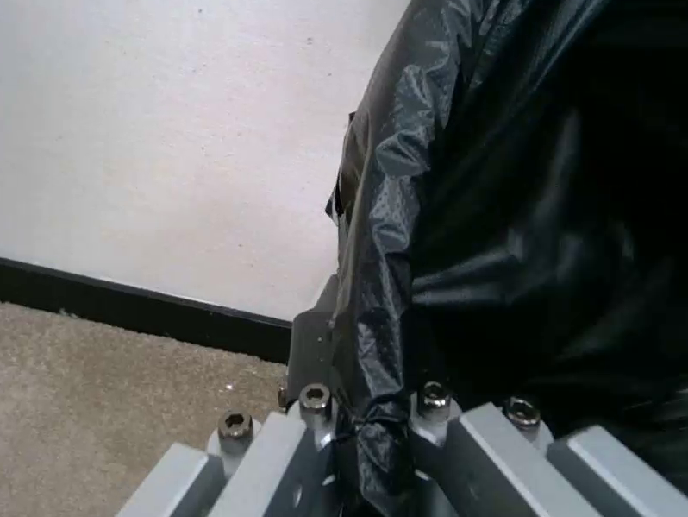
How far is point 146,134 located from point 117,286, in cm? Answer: about 17.1 cm
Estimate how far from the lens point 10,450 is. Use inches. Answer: about 16.6 in
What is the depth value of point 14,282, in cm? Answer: about 52.2 cm
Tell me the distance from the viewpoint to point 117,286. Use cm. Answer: about 53.4 cm
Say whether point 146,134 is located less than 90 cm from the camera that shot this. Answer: yes
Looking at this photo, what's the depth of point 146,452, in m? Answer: about 0.459 m
